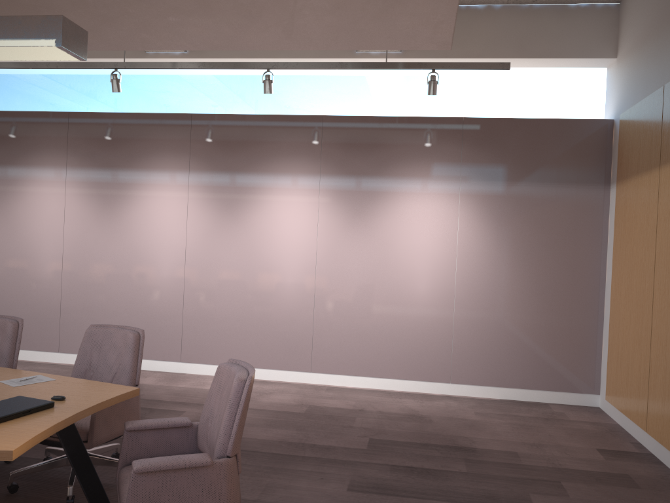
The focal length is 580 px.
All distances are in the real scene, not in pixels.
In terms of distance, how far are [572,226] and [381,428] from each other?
118 inches

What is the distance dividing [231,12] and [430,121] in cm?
306

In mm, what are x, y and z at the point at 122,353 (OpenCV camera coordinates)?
(-1417, 677, 3861)

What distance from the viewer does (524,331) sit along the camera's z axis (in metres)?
6.25

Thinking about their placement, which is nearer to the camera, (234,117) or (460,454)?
(460,454)

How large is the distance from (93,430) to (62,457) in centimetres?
45

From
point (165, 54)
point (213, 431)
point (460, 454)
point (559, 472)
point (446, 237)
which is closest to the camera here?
point (213, 431)

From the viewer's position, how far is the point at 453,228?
250 inches

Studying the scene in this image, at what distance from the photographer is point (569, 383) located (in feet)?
20.3

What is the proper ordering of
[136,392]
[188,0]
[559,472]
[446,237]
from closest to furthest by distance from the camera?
[136,392]
[188,0]
[559,472]
[446,237]

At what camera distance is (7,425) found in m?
2.46

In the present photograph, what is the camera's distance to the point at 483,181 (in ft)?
20.7

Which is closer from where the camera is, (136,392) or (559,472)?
(136,392)

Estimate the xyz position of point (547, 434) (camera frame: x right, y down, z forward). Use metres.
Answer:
(1.88, 1.61, 5.12)

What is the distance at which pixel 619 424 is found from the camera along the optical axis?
551cm

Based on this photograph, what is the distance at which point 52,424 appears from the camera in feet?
8.21

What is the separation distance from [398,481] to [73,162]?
5392mm

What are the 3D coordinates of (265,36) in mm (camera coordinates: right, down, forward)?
(-510, -1589, 4289)

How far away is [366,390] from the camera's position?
6.41 meters

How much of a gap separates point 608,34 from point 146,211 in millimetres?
5470

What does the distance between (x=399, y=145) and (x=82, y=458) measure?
4.56m

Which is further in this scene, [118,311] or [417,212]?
[118,311]

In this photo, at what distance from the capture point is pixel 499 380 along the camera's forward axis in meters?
6.29
